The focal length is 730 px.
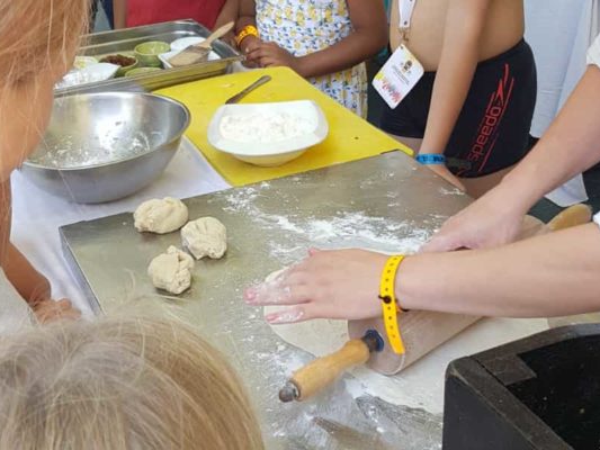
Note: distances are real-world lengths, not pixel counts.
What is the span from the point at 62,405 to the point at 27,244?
0.84m

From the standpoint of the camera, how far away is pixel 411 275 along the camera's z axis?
0.90 m

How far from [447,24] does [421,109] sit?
1.01 feet

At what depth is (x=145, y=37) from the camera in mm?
2132

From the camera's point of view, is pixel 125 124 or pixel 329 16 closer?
pixel 125 124

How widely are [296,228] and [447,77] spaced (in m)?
0.57

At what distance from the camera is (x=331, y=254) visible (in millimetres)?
986

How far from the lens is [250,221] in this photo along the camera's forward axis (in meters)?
1.25

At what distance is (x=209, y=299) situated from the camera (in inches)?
42.2

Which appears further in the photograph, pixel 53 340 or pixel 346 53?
pixel 346 53

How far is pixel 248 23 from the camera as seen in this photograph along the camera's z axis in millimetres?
2539

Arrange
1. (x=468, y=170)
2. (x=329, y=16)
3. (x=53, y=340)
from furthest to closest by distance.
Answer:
(x=329, y=16) > (x=468, y=170) > (x=53, y=340)

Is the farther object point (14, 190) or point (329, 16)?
point (329, 16)

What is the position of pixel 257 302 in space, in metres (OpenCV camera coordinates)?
(-0.06, 0.10, 0.99)

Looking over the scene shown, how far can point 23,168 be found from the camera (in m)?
1.26

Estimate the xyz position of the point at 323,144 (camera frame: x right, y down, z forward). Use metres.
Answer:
(0.05, -0.17, 1.51)

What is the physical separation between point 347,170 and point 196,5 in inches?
52.7

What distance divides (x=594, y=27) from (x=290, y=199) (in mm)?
1703

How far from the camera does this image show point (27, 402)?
49 cm

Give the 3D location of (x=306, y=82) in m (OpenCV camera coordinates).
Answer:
(0.02, -0.36, 1.83)

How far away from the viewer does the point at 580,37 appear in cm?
262

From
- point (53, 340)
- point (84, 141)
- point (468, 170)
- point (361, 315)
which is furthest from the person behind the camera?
point (468, 170)

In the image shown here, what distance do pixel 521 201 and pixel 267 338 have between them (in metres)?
0.42
